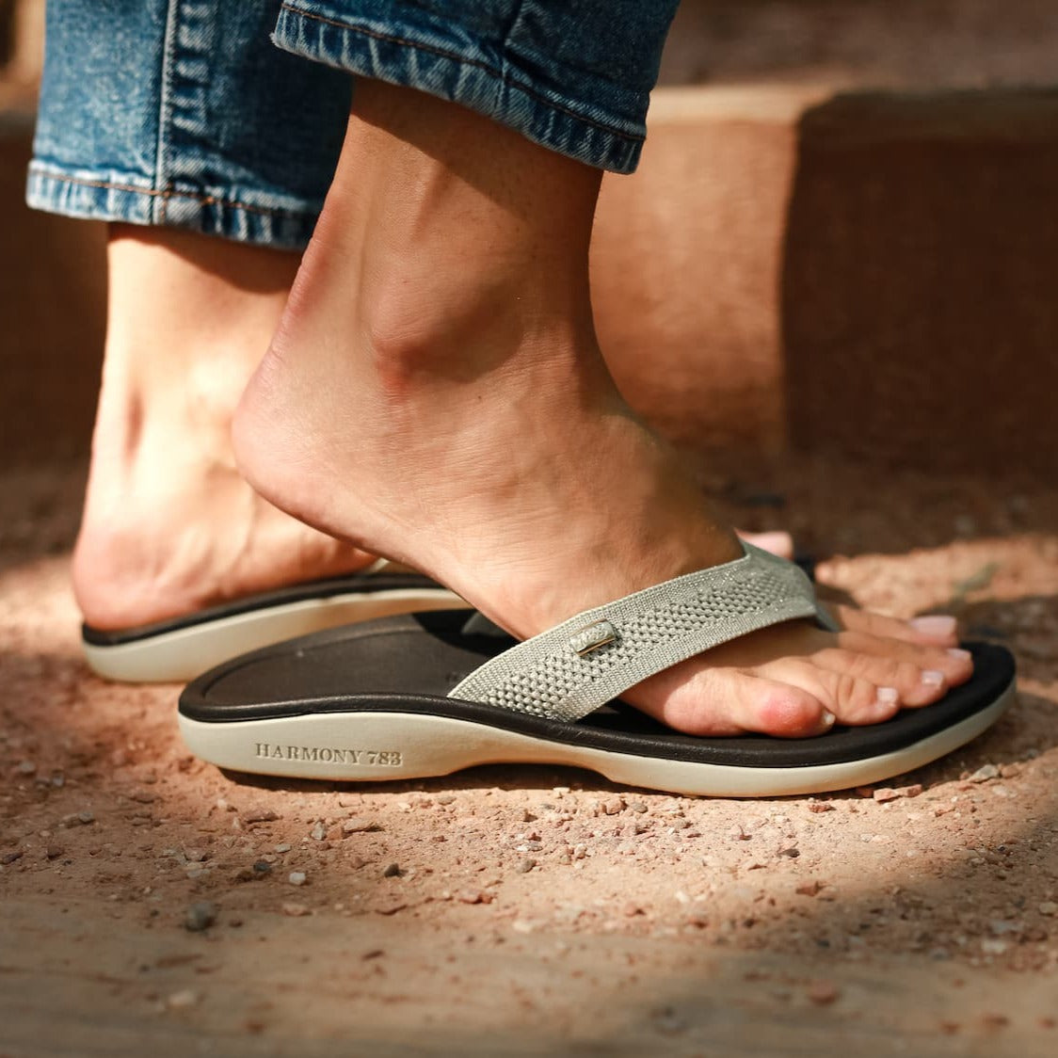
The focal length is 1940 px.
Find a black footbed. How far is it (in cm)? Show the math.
Position in the image: (453, 655)
Edges: (205, 674), (986, 706)
Size in the image = √((986 - 205)² + (706 - 674)²) = 782 px
Real size ≈ 25.3 cm
Distance = focal length · real size / size in the image = 1940 · 25.3 / 782 = 62.8 cm
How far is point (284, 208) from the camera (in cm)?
71.1
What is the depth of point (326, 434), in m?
0.614
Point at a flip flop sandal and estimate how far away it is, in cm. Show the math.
Position in the image: (554, 698)
Edges: (180, 705), (1012, 692)
Size in the image = √((1012 - 180)² + (705 - 692)²) = 832 px
Real size ≈ 26.3 cm
Distance = focal length · real size / size in the image = 1940 · 26.3 / 832 = 61.3 cm
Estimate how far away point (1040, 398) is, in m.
0.898
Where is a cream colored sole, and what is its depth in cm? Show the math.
Position in the image: (478, 741)
Edges: (186, 741), (986, 728)
Size in the image = √((986 - 186)² + (741 - 728)²) = 800 px
Real size ≈ 25.4 cm
Distance = focal length · real size / size in the image = 1940 · 25.4 / 800 = 61.6 cm
